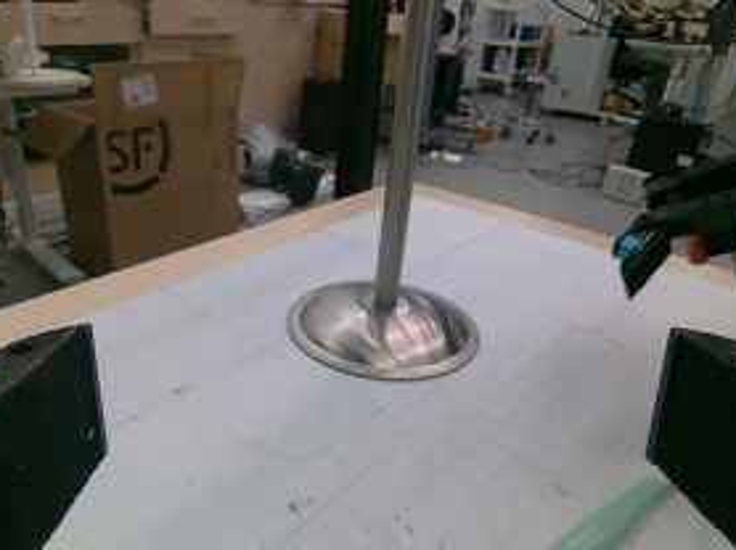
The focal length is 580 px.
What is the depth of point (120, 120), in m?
1.593
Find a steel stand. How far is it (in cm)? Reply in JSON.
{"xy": [385, 326], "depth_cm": 44.8}
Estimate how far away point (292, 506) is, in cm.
29.7
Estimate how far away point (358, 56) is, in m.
1.712
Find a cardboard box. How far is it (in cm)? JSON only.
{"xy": [141, 159], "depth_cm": 168.9}
